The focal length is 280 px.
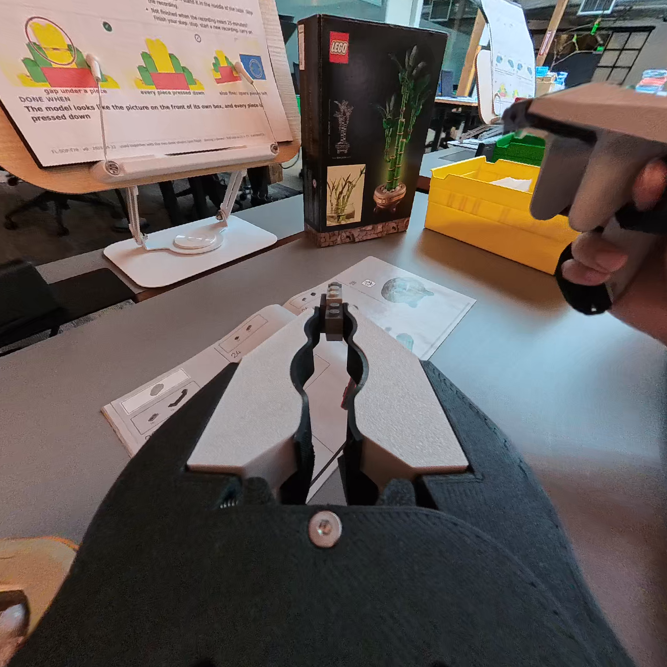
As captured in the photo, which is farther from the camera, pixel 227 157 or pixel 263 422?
pixel 227 157

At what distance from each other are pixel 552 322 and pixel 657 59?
7.858m

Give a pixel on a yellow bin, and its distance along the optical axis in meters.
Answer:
[484, 209], 0.459 meters

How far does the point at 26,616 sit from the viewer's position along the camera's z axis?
0.111m

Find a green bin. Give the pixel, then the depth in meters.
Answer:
[520,147], 0.623 meters

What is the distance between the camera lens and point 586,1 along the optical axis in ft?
15.552

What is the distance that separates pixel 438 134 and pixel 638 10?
4.264 m

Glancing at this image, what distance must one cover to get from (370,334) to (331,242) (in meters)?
0.396

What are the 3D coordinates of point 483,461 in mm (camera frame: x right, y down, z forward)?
(35, 29, 65)

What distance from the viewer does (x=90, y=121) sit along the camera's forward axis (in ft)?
0.834

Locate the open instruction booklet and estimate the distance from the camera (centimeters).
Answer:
(408, 306), 36.2 centimeters

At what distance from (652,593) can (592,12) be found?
842.0cm

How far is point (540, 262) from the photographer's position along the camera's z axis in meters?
0.440

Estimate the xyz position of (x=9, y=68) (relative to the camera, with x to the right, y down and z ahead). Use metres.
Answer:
(-0.255, -0.209, 0.221)

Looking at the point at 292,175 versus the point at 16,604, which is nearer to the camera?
the point at 16,604

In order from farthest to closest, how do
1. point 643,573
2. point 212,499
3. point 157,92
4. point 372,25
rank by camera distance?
point 372,25
point 157,92
point 643,573
point 212,499

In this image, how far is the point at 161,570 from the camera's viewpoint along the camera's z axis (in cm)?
4.5

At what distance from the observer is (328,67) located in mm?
328

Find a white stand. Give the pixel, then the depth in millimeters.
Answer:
[187,248], 426 millimeters

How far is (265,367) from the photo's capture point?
0.306 ft

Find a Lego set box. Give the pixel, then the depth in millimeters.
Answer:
[368, 129], 391 millimeters

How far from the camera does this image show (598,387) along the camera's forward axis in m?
0.278

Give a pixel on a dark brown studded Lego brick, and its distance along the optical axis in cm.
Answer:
[333,310], 13.0 cm
